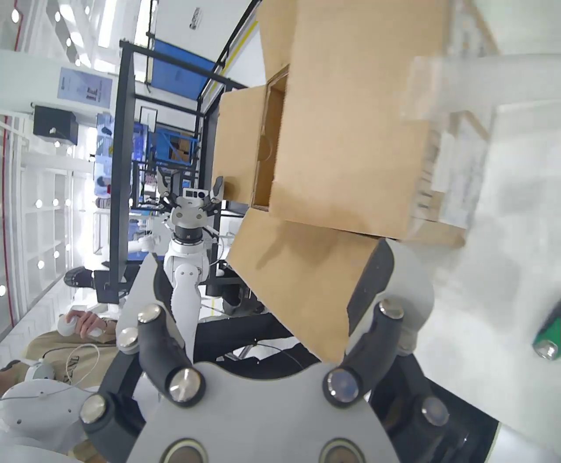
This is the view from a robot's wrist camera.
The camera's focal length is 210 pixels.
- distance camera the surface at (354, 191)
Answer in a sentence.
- The camera sees the surface at (354, 191) at a depth of 18 centimeters.
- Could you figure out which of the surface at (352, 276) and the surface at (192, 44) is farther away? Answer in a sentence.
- Of the surface at (352, 276) and the surface at (192, 44), the more distant from the viewpoint is the surface at (192, 44).
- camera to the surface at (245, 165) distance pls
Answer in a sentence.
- The camera sees the surface at (245, 165) at a depth of 42 centimeters.
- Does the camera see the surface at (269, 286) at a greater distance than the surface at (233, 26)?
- No
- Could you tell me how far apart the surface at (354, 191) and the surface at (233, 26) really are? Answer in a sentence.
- The distance of the surface at (354, 191) from the surface at (233, 26) is about 298 centimeters.
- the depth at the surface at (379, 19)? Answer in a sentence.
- From the lens, the surface at (379, 19) is about 15 centimeters away.
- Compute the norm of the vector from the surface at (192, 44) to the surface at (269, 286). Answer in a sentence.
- distance from the surface at (192, 44) to the surface at (269, 286) is roughly 319 centimeters
